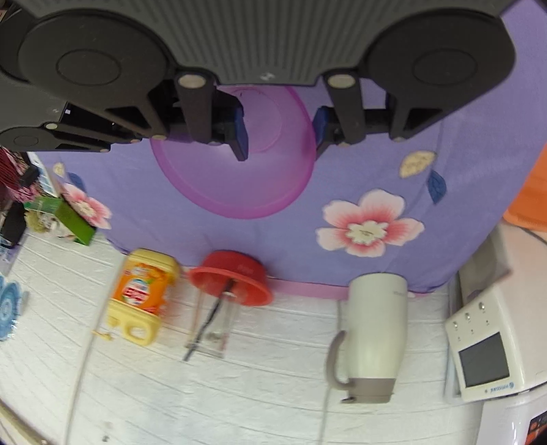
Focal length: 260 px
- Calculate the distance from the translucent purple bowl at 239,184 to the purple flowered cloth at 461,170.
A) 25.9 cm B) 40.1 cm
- A) 25.9 cm
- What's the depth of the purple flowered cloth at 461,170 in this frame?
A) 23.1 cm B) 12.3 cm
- A) 23.1 cm
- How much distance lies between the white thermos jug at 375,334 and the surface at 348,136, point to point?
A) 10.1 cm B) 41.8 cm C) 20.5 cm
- B) 41.8 cm
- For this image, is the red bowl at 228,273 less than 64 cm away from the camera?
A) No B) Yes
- B) Yes
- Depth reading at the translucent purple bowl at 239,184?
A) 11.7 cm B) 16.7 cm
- B) 16.7 cm
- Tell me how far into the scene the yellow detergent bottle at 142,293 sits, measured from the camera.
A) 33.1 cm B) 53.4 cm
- B) 53.4 cm
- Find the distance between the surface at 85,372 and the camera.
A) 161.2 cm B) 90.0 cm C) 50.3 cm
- C) 50.3 cm
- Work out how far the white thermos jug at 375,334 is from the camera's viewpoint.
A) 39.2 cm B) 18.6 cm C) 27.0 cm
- A) 39.2 cm
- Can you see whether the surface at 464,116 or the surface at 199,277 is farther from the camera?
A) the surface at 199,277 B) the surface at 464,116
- A) the surface at 199,277
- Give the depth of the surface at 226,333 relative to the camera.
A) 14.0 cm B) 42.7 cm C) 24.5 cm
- B) 42.7 cm
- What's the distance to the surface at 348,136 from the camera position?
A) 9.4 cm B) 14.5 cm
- A) 9.4 cm
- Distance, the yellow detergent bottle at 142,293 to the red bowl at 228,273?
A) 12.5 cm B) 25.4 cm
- B) 25.4 cm
